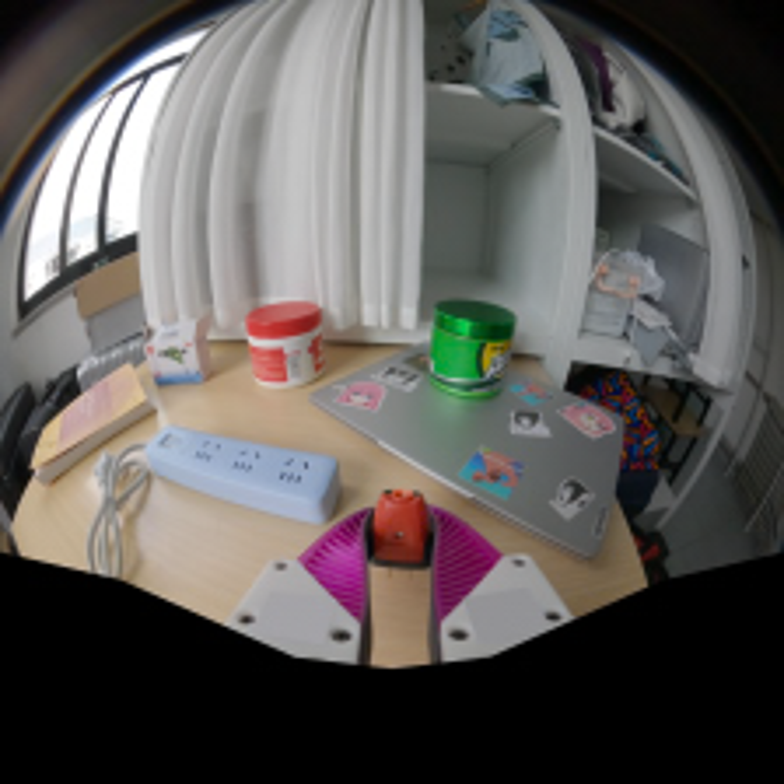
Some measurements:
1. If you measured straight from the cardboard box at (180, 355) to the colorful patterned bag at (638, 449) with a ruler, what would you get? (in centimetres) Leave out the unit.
90.2
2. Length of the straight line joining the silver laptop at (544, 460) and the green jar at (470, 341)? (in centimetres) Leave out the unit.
13.4
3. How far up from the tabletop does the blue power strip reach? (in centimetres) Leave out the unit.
3.2
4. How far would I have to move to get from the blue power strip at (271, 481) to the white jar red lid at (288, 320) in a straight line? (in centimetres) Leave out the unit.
19.4
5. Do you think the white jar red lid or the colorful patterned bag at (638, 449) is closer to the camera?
white jar red lid
